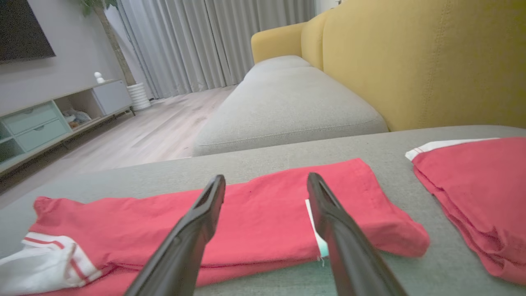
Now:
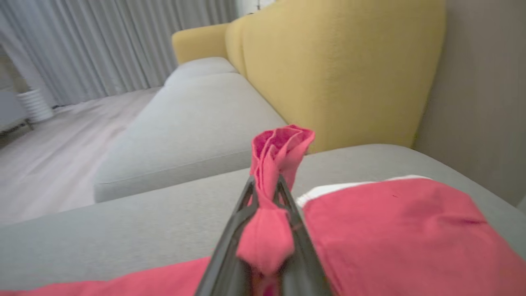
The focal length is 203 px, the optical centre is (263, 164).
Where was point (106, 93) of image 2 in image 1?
[191, 90]
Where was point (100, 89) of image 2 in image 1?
[187, 86]
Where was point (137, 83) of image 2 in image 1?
[217, 82]
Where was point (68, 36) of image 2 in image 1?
[167, 40]
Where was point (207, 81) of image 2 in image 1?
[285, 73]
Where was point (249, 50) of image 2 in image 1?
[330, 42]
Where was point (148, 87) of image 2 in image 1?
[225, 85]
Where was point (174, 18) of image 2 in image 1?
[254, 23]
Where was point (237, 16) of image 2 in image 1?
[315, 15]
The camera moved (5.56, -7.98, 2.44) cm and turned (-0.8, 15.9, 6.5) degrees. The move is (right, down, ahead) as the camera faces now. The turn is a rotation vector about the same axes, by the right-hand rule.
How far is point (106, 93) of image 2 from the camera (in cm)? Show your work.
Match in image 1: (191, 90)
Lens distortion: small
Without the rotation = (191, 90) rotated by (0.8, -15.9, -6.5) degrees = (108, 88)
Parallax in y = 88 - 93 = -5 px, too small to triangulate
Depth ≈ 310.3 cm
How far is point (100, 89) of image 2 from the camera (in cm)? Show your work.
Match in image 1: (187, 86)
Lens distortion: small
Without the rotation = (187, 86) rotated by (0.8, -15.9, -6.5) degrees = (102, 83)
Parallax in y = 83 - 89 = -6 px, too small to triangulate
Depth ≈ 305.2 cm
